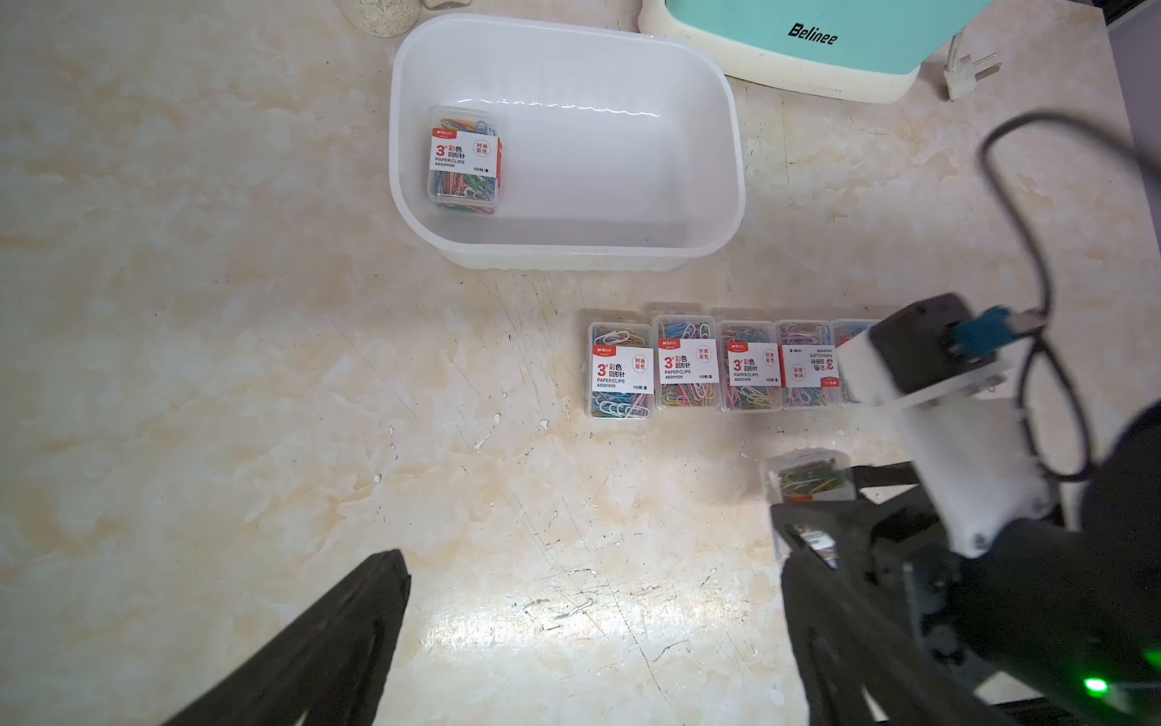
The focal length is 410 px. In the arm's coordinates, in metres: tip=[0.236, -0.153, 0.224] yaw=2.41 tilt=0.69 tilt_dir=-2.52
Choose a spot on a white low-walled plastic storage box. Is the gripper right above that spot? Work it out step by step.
White low-walled plastic storage box: pixel (623, 190)
Going straight down, the gripper lands at: (533, 483)
Error right in the image ≈ 0.070 m
Error up in the image ≈ 0.224 m
Image right, in the arm's axes = (cos(yaw), sin(yaw)) = (cos(2.41), sin(2.41)) = (-0.744, 0.668)
Image up, in the arm's axes = (-sin(yaw), cos(yaw)) = (-0.668, -0.744)
Move = error right × image right + error up × image up = 0.070 × (-0.744, 0.668) + 0.224 × (-0.668, -0.744) = (-0.202, -0.120) m
Target = tip + move = (0.236, -0.153) + (-0.202, -0.120) = (0.034, -0.273) m
Distance to move = √((-0.202)² + (-0.120)²) = 0.235 m
Lined up (within 0.02 m)? 0.235 ≥ 0.02, so no
